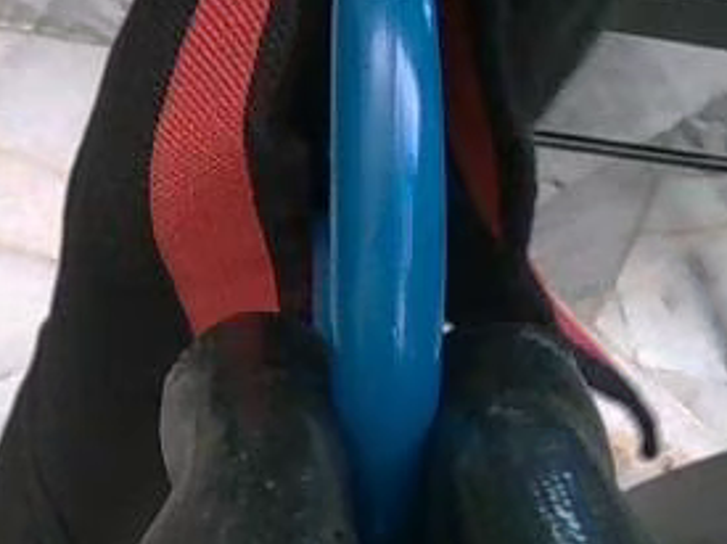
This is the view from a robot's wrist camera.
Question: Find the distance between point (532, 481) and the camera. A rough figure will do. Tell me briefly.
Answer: The camera depth at point (532, 481) is 3 inches.

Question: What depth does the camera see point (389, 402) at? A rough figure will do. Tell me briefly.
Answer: Along the camera's viewing axis, point (389, 402) is 3 inches out.

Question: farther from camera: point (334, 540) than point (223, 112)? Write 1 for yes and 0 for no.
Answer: 0

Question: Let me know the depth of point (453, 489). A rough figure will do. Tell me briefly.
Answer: The camera is separated from point (453, 489) by 3 inches.

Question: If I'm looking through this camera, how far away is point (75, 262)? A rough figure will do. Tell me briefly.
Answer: Measured from the camera, point (75, 262) is 5 inches away.

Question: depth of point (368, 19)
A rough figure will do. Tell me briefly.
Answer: In camera coordinates, point (368, 19) has a depth of 3 inches.

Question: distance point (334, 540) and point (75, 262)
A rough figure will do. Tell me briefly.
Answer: The distance separating point (334, 540) and point (75, 262) is roughly 3 inches.

